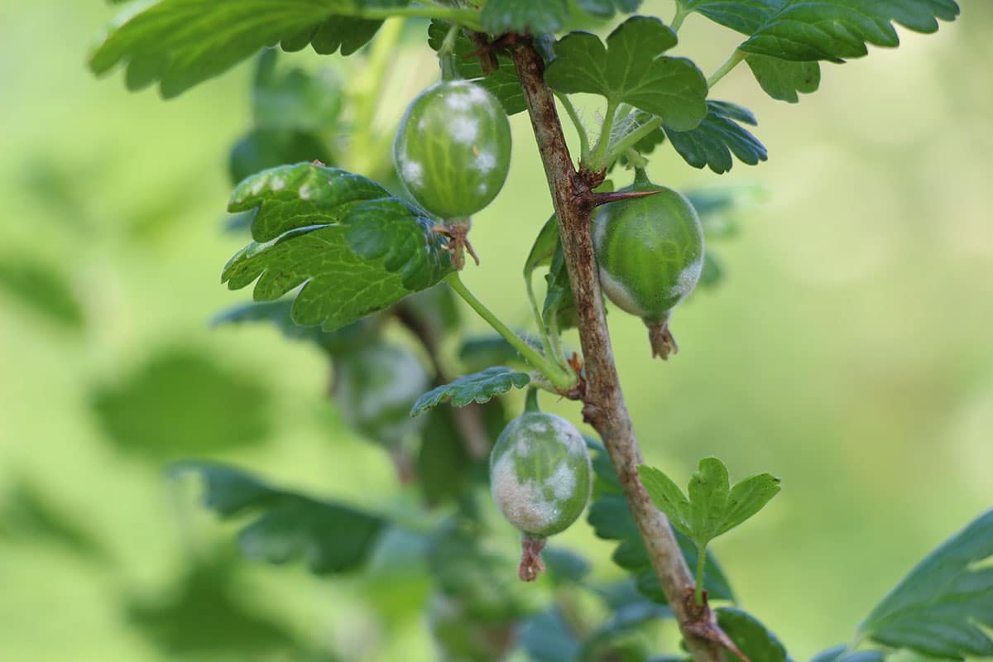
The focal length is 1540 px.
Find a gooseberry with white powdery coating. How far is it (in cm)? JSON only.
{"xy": [649, 256], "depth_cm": 18.9}
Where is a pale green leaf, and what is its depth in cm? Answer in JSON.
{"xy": [632, 71], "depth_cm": 18.1}
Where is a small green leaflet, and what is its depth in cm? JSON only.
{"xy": [333, 244], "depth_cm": 19.2}
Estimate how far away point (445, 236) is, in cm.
18.7
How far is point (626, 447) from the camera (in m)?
0.192
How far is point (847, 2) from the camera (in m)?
0.185
